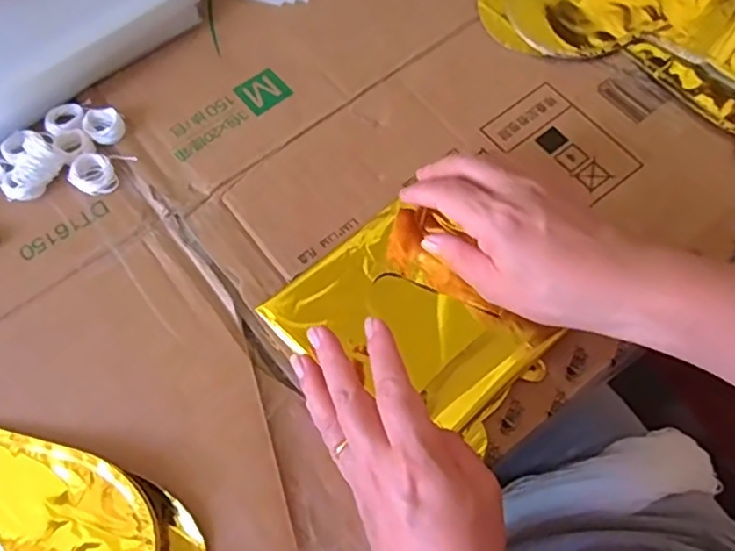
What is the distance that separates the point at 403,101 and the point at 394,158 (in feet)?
0.161

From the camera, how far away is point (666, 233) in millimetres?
425

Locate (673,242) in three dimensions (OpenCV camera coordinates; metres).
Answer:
(0.196, -0.021, 0.423)

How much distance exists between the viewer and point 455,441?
12.94 inches

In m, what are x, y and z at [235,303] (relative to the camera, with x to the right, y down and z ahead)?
(-0.084, 0.017, 0.394)

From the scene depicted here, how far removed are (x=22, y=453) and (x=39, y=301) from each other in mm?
98

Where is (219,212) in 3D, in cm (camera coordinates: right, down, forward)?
(-10.0, -4.2, 41.7)

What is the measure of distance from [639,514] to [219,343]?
34.7cm

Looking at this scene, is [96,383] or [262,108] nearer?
[96,383]

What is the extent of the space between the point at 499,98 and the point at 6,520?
41.3cm

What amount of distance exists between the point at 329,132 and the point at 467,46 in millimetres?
126

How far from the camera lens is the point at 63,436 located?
34.9 cm

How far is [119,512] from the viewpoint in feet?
1.091

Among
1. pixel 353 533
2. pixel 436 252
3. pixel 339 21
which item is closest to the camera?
pixel 353 533

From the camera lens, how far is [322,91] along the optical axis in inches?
18.07

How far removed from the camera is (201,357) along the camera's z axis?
1.235 ft

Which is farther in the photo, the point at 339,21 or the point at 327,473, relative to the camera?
the point at 339,21

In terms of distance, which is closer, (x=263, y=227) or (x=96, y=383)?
(x=96, y=383)

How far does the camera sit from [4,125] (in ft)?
1.415

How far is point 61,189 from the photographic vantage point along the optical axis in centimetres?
42.4

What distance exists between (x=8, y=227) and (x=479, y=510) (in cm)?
34.9

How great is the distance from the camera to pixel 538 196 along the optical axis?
341 mm

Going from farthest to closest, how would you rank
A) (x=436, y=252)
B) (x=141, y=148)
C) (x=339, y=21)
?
(x=339, y=21)
(x=141, y=148)
(x=436, y=252)
